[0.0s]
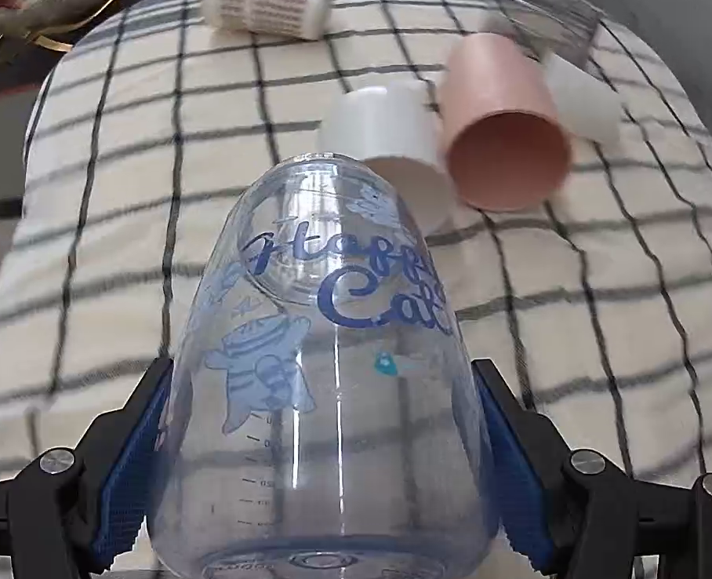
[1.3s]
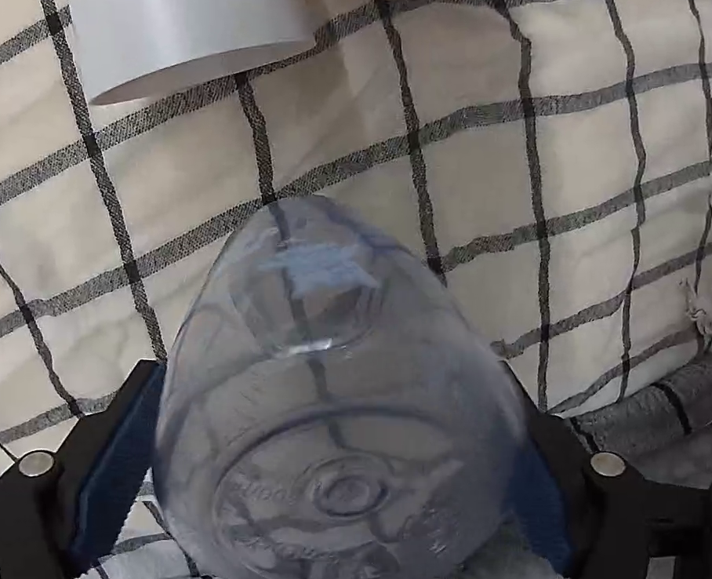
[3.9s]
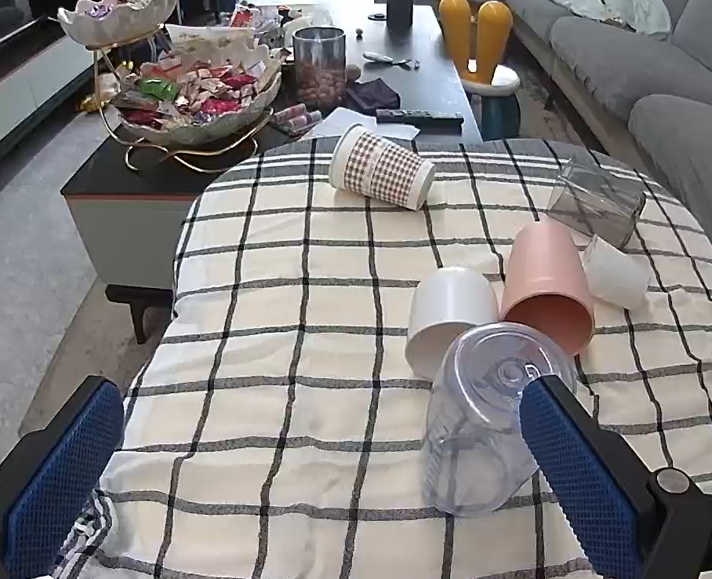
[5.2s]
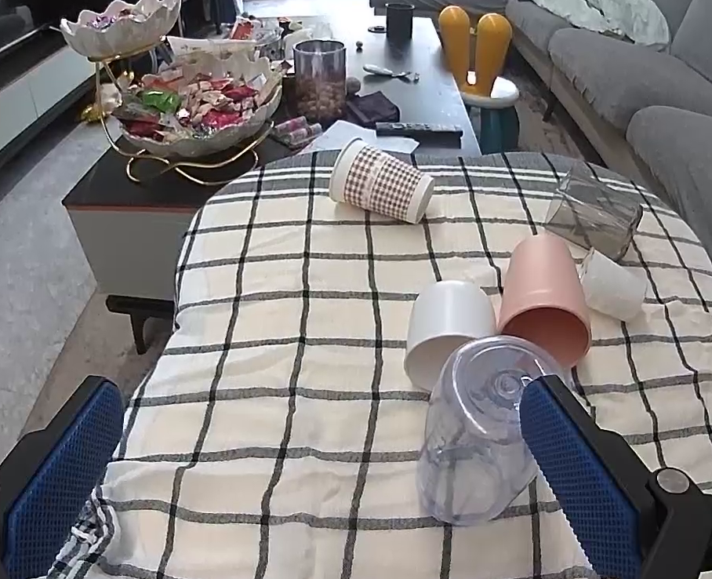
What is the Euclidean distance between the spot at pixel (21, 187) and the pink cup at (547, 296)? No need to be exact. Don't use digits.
one hundred eighty-three centimetres

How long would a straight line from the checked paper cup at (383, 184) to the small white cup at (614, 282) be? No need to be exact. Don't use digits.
twenty-four centimetres

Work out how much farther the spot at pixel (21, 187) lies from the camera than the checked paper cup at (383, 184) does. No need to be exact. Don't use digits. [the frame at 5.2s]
one hundred centimetres

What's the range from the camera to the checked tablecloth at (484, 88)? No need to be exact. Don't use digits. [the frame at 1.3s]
seventeen centimetres

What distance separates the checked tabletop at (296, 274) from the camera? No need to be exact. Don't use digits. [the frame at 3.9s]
forty-two centimetres

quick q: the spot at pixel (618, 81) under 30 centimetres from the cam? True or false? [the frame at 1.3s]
true

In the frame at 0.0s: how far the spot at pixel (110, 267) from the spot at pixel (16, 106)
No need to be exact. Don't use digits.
forty-four centimetres

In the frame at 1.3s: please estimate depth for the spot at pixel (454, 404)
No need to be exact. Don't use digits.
eight centimetres

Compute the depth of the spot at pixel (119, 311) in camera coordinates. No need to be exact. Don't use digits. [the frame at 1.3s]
eighteen centimetres

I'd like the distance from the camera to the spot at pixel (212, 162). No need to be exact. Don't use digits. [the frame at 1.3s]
sixteen centimetres

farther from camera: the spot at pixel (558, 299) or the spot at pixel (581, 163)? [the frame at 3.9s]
the spot at pixel (581, 163)

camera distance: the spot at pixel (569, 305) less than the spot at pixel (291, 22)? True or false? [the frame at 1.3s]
false

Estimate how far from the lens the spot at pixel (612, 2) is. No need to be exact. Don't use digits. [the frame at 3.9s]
one hundred fifty-five centimetres

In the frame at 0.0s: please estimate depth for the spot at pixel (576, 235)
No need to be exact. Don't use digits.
twenty-seven centimetres

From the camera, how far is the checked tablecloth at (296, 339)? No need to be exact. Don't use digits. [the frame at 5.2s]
thirty-eight centimetres

